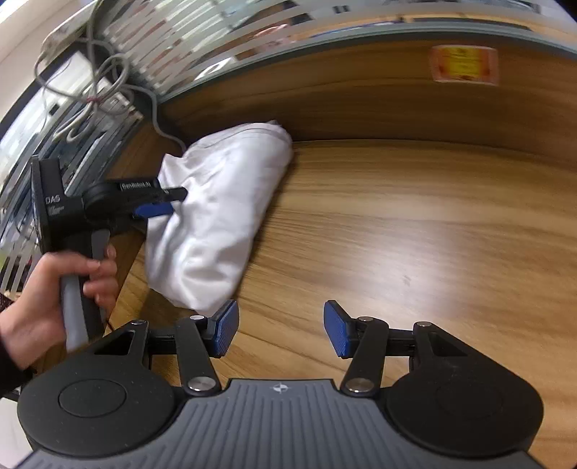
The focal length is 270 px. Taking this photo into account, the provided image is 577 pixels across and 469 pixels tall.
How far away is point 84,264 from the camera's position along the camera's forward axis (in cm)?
20.1

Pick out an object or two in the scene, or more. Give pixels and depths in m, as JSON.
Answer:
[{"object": "orange sticker", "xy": [465, 65], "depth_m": 0.165}]

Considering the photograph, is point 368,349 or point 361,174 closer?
point 368,349

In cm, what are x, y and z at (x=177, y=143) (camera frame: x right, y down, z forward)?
(-19.7, -19.1, 46.8)

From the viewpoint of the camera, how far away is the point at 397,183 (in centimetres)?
26.1

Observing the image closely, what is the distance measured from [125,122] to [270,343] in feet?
1.413

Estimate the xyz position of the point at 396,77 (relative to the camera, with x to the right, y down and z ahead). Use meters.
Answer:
(0.117, -0.167, 0.219)

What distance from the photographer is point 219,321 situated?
0.102 meters

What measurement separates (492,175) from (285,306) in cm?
25.5

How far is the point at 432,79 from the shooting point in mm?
199

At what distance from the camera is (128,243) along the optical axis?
16.50 inches

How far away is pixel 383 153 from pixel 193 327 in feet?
0.934

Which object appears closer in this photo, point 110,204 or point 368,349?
point 368,349

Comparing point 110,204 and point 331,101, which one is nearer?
point 110,204

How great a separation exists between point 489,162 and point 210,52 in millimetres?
357

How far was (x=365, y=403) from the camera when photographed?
51 mm

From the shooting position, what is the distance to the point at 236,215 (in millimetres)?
288

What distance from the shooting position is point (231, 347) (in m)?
0.263
